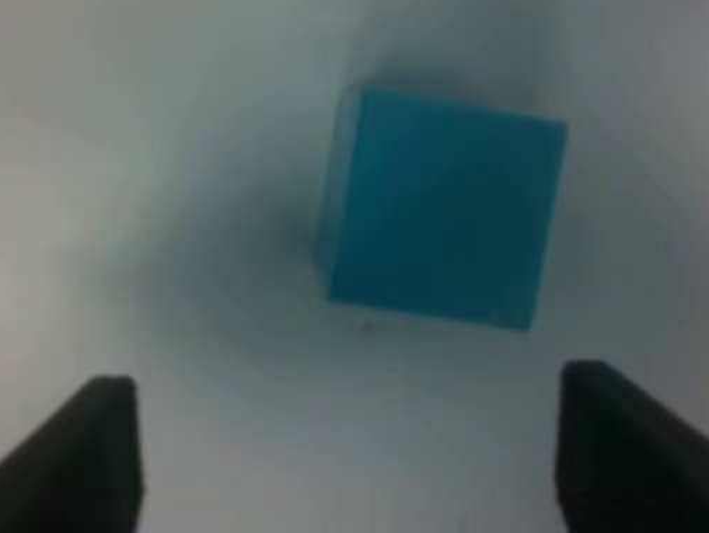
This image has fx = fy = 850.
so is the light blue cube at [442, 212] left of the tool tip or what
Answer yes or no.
No.
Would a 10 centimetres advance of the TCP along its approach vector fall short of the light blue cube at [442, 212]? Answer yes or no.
No.
